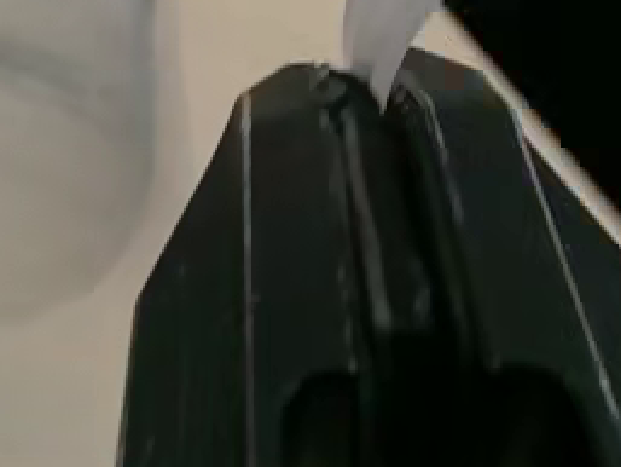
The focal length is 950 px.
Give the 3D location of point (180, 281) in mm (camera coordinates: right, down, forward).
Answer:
(-9, 3, 64)

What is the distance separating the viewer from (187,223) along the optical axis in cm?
6.7

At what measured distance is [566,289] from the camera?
64 millimetres

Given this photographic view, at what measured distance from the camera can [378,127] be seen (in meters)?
0.073

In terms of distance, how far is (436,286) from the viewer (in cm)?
6.3

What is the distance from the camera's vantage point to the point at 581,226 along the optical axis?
0.068 metres

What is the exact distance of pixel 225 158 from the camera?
0.070m

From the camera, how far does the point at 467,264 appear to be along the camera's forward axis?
0.062 metres

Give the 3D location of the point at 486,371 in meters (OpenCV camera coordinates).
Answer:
(0.011, 0.008, 0.060)

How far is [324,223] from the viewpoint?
0.064m

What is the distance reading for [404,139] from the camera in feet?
0.235

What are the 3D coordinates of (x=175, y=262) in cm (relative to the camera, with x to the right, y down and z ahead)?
(-0.9, 0.2, 6.5)
